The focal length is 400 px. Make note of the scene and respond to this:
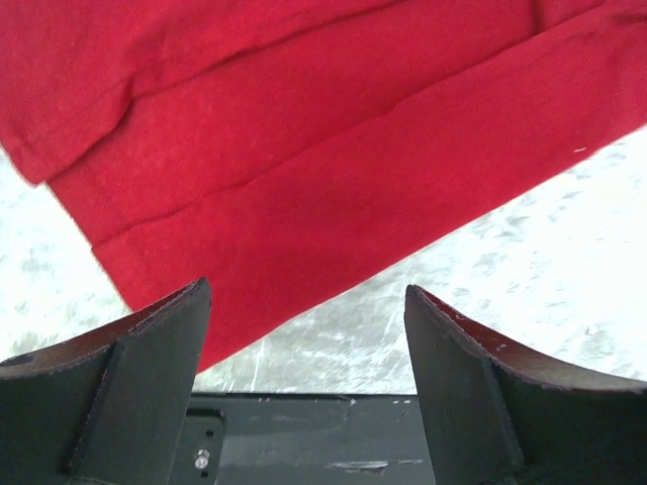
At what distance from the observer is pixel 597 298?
371 mm

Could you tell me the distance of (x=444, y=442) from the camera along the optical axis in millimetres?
100

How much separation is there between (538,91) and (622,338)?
10.63 inches

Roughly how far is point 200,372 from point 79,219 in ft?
0.452

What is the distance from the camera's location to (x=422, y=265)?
1.056 ft

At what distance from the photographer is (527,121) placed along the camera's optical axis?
0.976 ft

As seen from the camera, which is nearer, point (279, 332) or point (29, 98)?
point (29, 98)

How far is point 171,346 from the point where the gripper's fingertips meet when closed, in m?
0.054

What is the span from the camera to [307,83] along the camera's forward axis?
0.264 meters

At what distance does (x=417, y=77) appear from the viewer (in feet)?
0.908

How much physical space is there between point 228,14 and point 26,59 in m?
0.119

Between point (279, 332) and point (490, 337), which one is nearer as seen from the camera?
point (490, 337)

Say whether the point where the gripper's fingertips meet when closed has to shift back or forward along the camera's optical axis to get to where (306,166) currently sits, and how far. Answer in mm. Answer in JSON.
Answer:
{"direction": "forward", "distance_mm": 128}

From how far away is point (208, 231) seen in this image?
274 mm

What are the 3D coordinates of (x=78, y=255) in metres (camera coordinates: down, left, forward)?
(0.007, 0.165, 0.265)

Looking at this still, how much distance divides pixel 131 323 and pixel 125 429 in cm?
2.5

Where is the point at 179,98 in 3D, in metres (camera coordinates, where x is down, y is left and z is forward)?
(-0.094, 0.091, 0.251)

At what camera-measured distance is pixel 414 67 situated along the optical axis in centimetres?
27.5

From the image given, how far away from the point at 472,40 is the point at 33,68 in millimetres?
282

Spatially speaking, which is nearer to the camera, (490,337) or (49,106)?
(490,337)

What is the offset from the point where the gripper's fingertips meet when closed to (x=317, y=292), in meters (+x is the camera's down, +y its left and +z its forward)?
(0.018, -0.003, 0.152)

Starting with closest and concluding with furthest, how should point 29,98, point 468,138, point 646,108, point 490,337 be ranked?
point 490,337 < point 29,98 < point 468,138 < point 646,108

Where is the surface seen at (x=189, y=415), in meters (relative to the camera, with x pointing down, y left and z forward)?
(0.134, 0.104, 0.309)

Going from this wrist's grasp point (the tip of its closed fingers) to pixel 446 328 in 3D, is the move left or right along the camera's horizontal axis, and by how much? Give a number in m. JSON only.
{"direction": "right", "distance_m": 0.037}

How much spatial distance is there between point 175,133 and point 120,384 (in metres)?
0.206

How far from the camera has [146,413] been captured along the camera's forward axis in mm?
97

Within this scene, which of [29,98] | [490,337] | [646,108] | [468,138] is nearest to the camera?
[490,337]
